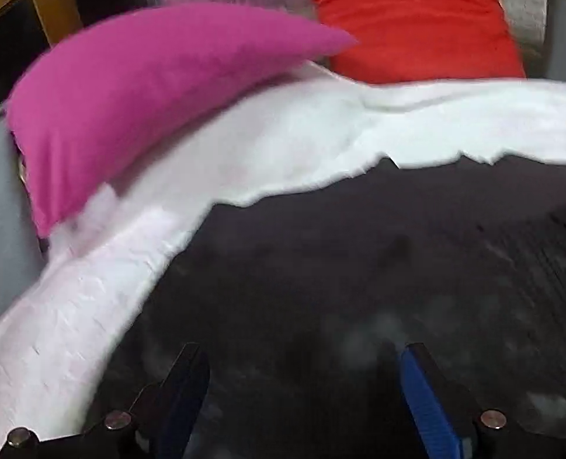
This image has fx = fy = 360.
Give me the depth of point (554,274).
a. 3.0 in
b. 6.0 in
b

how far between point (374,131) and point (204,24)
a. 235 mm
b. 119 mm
a

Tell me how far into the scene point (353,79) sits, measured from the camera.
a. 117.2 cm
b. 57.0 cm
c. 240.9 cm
b

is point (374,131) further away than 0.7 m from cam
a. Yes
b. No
b

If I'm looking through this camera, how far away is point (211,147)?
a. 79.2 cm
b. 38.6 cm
b

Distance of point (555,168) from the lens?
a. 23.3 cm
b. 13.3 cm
a

